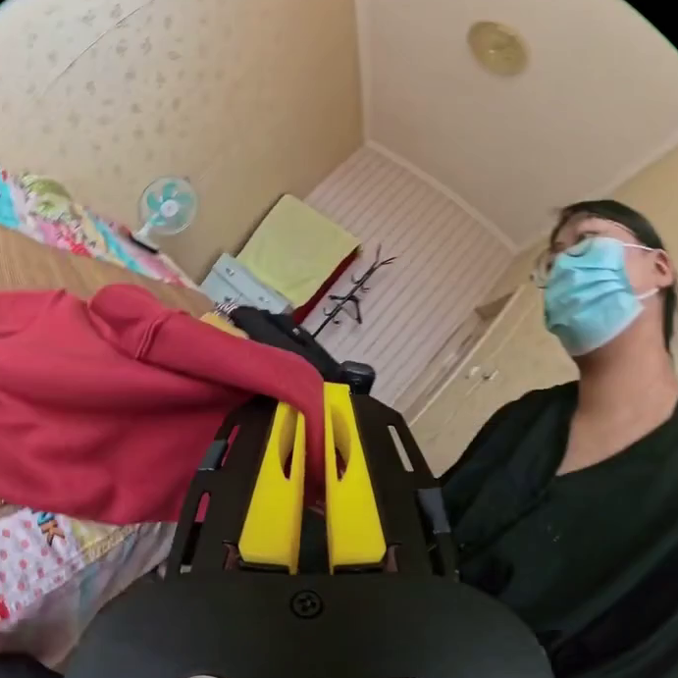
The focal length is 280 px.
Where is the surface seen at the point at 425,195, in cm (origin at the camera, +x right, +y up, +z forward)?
(110.7, 185.7, 329.0)

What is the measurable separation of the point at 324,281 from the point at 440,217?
173.0cm

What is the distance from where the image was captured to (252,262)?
296.9 cm

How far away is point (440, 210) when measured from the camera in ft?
10.746

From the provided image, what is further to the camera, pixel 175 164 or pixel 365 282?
pixel 365 282

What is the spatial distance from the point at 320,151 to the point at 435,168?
1398 millimetres

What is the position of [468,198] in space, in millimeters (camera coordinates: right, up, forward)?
(1637, 1822, 3148)

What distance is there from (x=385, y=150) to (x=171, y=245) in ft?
9.540

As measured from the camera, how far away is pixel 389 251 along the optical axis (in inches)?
128.75

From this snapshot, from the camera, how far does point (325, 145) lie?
287.8cm

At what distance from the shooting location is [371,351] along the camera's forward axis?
10.614ft

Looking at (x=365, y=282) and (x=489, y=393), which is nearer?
(x=489, y=393)

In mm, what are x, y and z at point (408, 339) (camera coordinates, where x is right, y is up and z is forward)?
(818, 11, 3230)

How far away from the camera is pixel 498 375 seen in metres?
1.522

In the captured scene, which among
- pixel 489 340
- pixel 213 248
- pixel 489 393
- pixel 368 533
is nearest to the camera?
pixel 368 533

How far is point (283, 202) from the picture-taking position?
9.774ft

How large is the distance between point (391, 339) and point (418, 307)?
0.491m

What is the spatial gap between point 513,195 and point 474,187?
511 millimetres

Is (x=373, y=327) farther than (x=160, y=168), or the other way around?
(x=373, y=327)

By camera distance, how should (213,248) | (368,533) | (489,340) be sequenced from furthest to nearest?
(213,248) → (489,340) → (368,533)

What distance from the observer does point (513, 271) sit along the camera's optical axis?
9.721 feet

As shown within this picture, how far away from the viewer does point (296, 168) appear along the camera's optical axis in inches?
111.70

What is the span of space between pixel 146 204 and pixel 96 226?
0.420m
